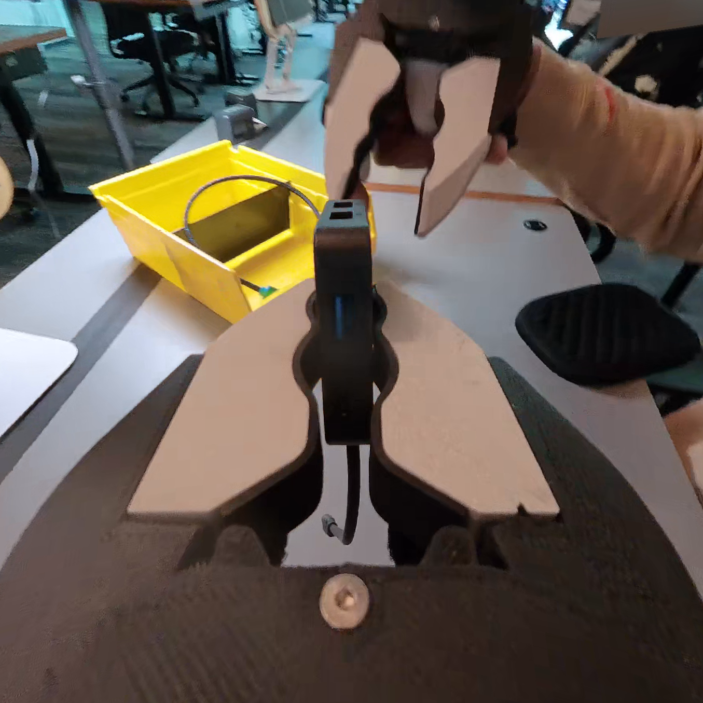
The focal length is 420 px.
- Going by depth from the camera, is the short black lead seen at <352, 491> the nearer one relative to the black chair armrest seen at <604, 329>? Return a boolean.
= true
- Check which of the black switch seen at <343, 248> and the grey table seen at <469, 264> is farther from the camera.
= grey table
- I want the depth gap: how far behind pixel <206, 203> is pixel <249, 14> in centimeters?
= 344.1
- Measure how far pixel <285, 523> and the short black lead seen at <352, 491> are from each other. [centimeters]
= 9.9
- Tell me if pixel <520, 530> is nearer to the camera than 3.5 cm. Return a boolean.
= false
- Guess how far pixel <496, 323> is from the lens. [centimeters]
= 48.4
